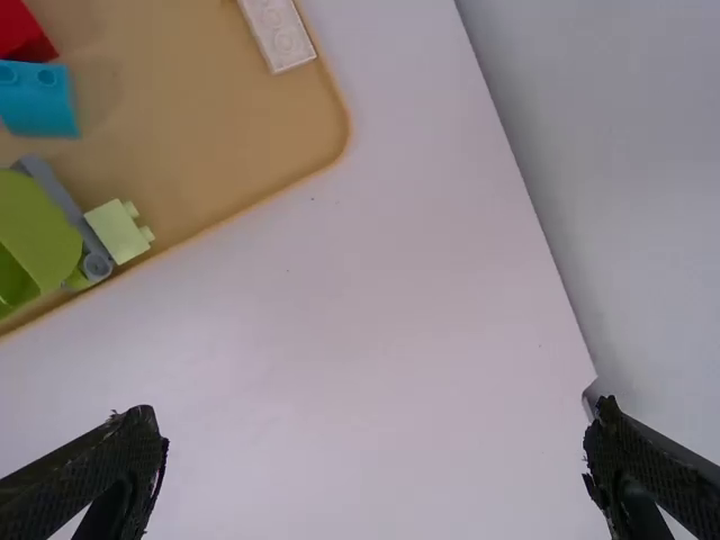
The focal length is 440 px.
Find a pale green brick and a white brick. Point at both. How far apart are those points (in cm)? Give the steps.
Pale green brick: at (118, 231), depth ≈ 23.9 cm
White brick: at (278, 34), depth ≈ 28.6 cm
Difference in the image plane ≈ 15.5 cm
Depth difference = 28.6 - 23.9 = 4.7 cm
Total distance = √(difference in the image plane² + depth difference²) = √(15.5² + 4.7²) = 16.2 cm
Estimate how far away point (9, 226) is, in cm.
19.2
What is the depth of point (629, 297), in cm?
40.1
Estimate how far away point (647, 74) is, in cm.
29.1
